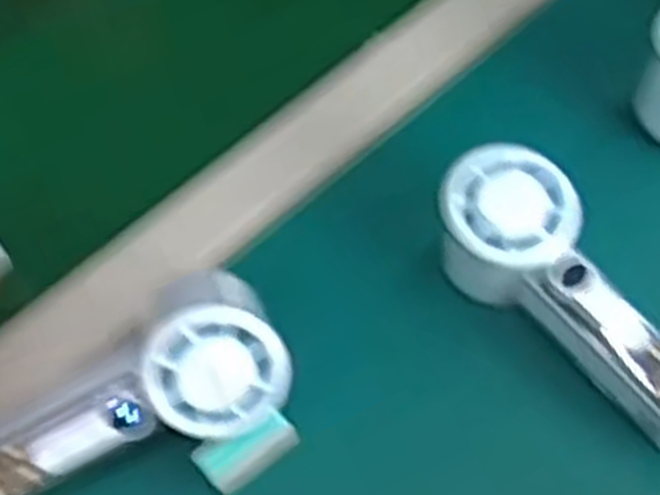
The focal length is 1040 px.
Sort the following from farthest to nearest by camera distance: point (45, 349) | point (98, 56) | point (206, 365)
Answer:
1. point (98, 56)
2. point (45, 349)
3. point (206, 365)

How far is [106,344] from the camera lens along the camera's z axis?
0.501 metres

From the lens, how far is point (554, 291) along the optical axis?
1.464 ft

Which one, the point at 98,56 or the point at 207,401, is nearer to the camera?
the point at 207,401

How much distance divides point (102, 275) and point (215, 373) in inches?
4.41

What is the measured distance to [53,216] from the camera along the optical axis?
1.557 m

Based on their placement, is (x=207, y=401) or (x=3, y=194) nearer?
(x=207, y=401)

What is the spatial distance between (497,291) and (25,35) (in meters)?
1.109

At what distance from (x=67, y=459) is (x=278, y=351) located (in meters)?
0.098

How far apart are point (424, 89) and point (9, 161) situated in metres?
1.095

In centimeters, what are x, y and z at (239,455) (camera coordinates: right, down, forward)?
(-3.8, 8.9, 44.6)

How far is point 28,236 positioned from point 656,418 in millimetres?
1273

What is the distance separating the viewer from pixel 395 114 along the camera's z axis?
541 mm

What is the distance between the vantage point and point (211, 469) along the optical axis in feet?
1.464

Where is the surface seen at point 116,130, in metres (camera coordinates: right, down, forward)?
(-0.296, -0.163, 1.490)

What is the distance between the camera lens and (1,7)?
4.644 feet

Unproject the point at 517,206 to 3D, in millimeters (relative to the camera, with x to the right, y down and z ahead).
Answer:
(83, -18, 457)

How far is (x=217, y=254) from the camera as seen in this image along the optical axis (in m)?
0.508

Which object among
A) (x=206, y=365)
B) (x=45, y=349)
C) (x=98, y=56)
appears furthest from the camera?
(x=98, y=56)

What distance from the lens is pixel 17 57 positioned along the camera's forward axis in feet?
4.763

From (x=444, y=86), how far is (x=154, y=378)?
22.5cm

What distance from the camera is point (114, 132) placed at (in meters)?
1.491
